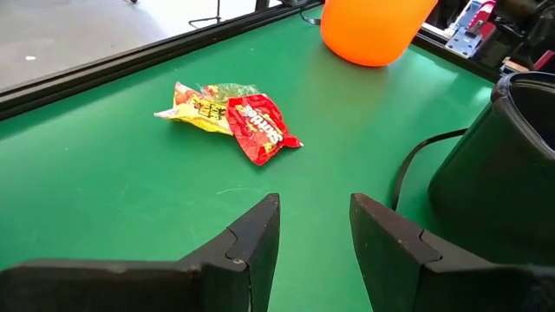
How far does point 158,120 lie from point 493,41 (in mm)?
596

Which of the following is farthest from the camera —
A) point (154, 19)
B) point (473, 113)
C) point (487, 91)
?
point (154, 19)

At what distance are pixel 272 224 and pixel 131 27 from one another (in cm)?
228.9

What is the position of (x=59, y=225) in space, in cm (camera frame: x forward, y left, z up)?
(20.4, 16.2, -4.9)

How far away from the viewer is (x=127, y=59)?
0.327 meters

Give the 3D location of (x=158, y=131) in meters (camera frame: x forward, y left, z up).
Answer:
(0.284, 0.123, 0.028)

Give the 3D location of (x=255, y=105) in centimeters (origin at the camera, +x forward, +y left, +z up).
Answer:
(31.1, 2.7, 5.9)

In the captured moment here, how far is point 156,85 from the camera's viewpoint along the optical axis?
33.0 cm

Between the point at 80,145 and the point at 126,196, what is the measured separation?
0.242ft

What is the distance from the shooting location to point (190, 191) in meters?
0.246

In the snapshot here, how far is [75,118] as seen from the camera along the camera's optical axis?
0.895ft

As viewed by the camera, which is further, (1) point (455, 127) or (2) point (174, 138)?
(1) point (455, 127)

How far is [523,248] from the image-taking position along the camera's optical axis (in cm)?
18.6

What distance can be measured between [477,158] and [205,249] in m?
0.222

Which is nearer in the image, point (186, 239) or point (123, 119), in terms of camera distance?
point (186, 239)

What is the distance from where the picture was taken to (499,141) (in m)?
0.189

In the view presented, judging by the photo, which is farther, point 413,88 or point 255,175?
point 413,88

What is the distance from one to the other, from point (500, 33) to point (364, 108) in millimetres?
349

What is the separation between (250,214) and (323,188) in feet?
0.658

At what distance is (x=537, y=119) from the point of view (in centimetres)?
26.2

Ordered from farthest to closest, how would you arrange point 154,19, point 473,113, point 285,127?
point 154,19, point 473,113, point 285,127

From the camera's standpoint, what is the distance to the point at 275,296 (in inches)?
7.99

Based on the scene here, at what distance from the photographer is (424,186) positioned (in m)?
0.310
